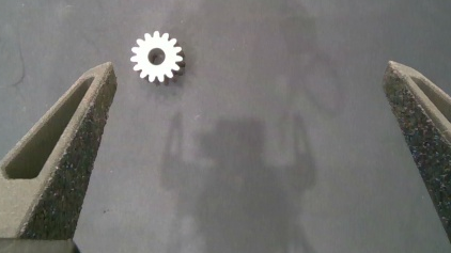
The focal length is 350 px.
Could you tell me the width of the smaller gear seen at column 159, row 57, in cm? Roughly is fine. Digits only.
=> 4
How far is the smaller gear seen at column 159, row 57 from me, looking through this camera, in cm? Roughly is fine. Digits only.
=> 30
